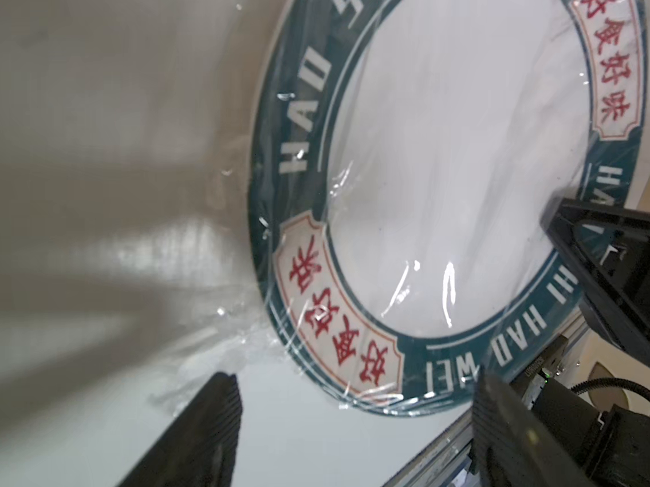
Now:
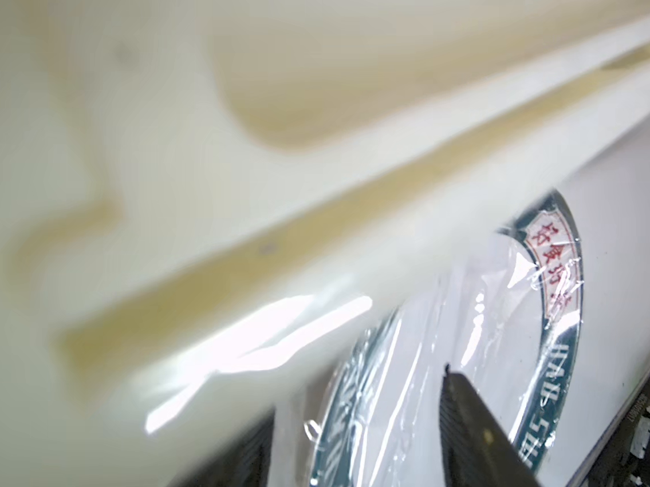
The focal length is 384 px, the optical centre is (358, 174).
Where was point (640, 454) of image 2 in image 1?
[526, 408]
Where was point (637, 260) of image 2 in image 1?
hidden
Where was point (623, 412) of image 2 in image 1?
[520, 368]
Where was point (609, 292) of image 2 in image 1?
hidden
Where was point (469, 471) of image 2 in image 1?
on the gripper
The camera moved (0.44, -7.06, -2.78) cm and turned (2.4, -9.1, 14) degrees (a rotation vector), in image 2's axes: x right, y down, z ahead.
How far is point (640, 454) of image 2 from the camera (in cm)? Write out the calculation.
Match in image 1: (526, 408)
Lens distortion: small, but non-square pixels can throw off triangulation
Depth by eye: about 36.2 cm
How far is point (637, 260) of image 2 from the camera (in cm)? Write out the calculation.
Match in image 1: hidden, so can't triangulate
Depth by eye: about 32.9 cm
